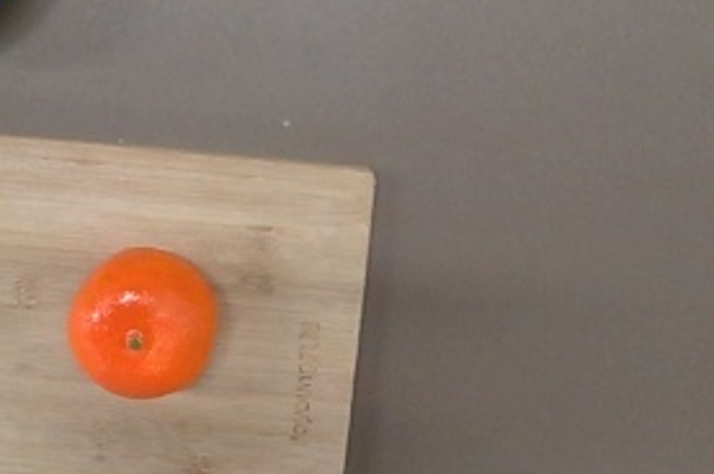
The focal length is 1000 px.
1. What gripper opening do I need for the orange at (143, 323)? Use centimeters.
7.2 centimetres
2. depth from camera for the orange at (143, 323)
Use centimeters.
47.6 centimetres
